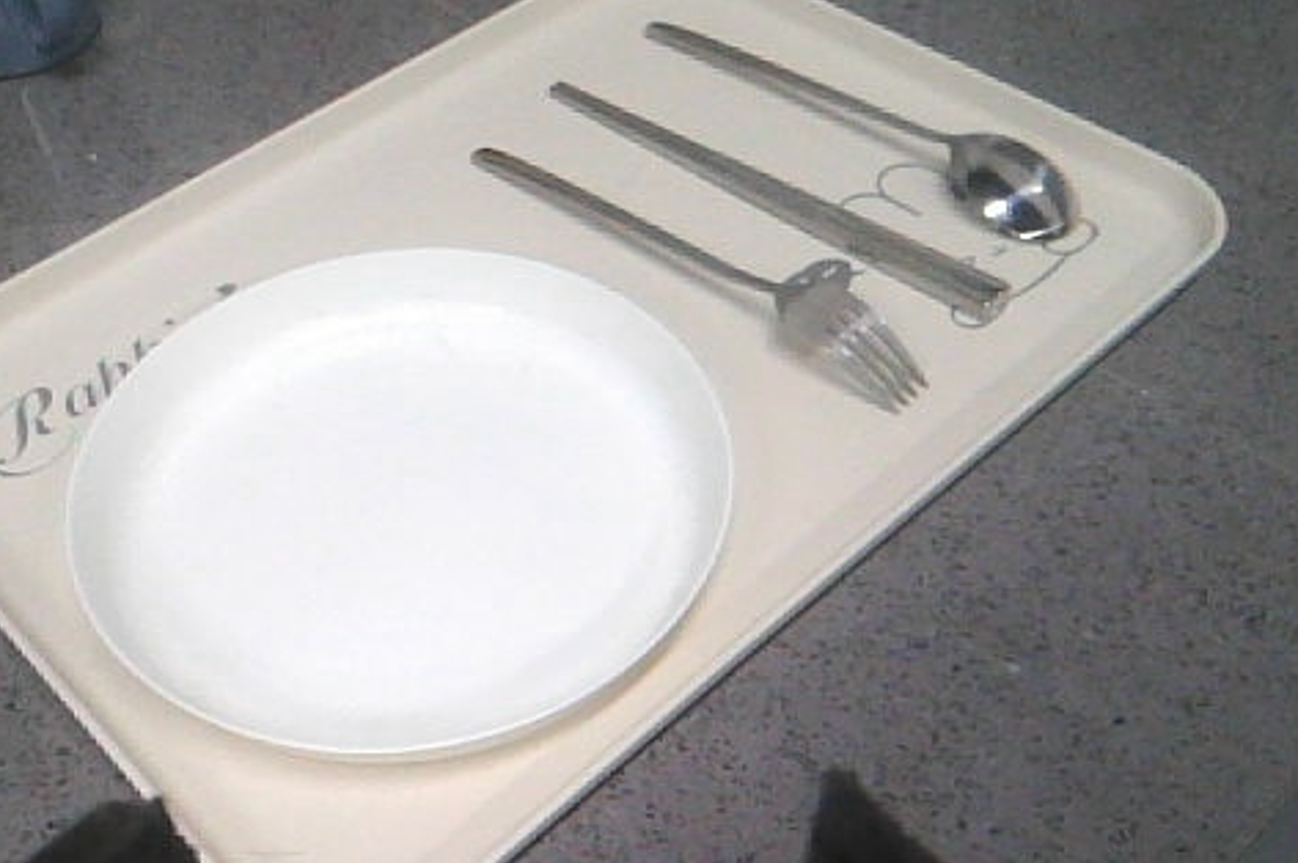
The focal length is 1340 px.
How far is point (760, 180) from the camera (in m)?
0.47
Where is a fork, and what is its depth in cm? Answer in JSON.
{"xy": [831, 325], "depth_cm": 41.4}
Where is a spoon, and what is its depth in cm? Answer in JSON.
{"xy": [1007, 185], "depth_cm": 44.6}
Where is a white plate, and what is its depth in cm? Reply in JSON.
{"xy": [402, 501], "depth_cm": 38.6}
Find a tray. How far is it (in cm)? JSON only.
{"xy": [342, 858], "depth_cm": 32.3}
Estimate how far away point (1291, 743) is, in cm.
32.8
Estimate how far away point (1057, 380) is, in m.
0.39
